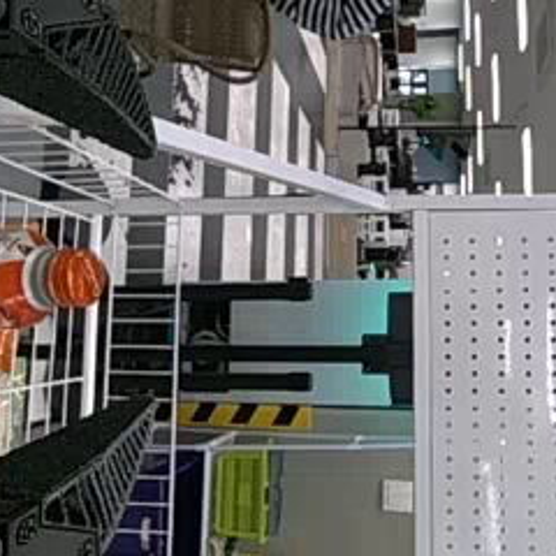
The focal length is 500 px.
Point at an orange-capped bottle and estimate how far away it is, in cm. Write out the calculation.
Location: (5, 276)
Opposite edges: (20, 230), (20, 327)
Span in the image = 327 − 230 = 97 px
True span ≈ 6.2 cm
Distance = focal length × true span / span in the image = 500 × 6.2 / 97 = 32.0 cm
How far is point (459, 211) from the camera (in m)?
0.496
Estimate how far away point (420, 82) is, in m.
8.156
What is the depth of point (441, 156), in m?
6.609
